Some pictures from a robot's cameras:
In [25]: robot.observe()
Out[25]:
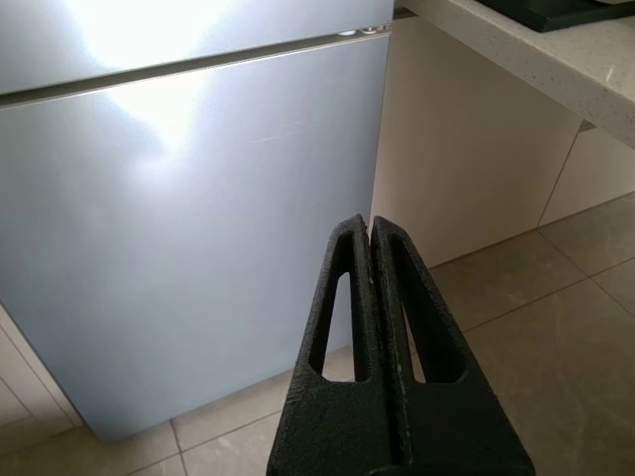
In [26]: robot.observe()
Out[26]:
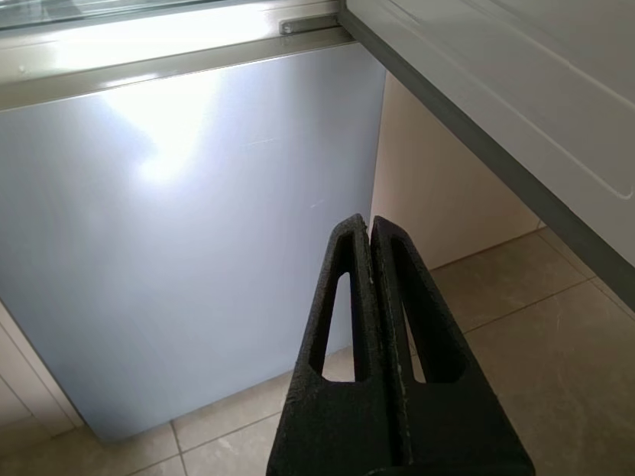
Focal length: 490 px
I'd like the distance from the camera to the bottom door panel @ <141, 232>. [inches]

28.3 inches

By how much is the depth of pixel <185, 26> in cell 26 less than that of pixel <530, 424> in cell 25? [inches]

16.3 inches

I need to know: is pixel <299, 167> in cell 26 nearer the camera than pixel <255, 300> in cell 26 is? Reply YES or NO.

YES

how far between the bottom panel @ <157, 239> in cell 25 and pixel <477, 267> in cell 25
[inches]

35.4 inches

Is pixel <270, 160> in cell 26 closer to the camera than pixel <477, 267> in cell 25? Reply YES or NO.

YES

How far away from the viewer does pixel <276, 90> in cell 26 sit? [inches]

26.3 inches

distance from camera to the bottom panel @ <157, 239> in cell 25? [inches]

29.0 inches

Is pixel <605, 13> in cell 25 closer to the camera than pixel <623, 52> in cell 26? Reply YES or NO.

NO

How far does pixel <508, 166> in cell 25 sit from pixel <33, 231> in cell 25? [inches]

36.4 inches

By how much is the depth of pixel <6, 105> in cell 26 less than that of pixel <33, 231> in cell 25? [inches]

3.7 inches

